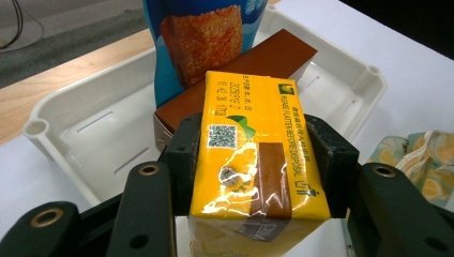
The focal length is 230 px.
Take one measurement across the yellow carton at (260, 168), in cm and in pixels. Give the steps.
Real size ≈ 4.2 cm
Edges: (197, 162), (319, 174)
Size in the image = √((319 - 197)² + (174 - 162)²) = 123 px
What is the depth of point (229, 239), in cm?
8.4
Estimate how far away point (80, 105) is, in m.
0.20
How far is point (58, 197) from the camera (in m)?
0.17
